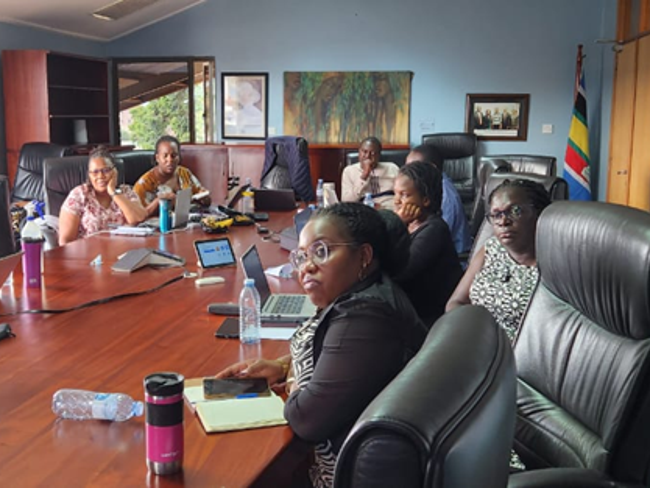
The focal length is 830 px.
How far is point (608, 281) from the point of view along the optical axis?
6.18 feet

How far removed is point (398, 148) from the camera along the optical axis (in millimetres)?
9522

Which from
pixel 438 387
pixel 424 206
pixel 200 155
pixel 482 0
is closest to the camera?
pixel 438 387

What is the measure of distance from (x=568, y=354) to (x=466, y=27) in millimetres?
7922

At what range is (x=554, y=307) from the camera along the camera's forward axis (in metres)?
2.18

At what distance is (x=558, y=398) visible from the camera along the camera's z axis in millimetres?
2099

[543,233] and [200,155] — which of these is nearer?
[543,233]

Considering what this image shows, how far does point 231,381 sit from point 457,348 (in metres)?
1.10

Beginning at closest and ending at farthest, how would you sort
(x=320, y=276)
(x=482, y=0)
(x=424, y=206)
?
(x=320, y=276) < (x=424, y=206) < (x=482, y=0)

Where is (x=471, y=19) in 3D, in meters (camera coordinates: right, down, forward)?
(1.62, -2.51, 9.44)

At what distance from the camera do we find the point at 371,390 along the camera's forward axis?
1.63 metres

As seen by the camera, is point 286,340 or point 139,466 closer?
point 139,466

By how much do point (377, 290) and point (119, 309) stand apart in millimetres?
1278

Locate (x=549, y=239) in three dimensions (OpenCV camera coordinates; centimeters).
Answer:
(56, -1, 214)

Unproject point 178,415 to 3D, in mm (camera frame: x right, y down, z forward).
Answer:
(-265, 309, 1484)

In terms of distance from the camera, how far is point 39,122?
7800mm

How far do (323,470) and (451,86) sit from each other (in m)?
8.26

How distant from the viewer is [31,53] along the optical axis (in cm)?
769

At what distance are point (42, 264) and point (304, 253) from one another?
2.04 m

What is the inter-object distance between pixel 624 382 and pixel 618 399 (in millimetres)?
43

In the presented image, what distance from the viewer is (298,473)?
2.06 meters

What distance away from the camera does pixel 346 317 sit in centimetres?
166

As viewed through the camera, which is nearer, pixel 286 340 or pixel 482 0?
pixel 286 340
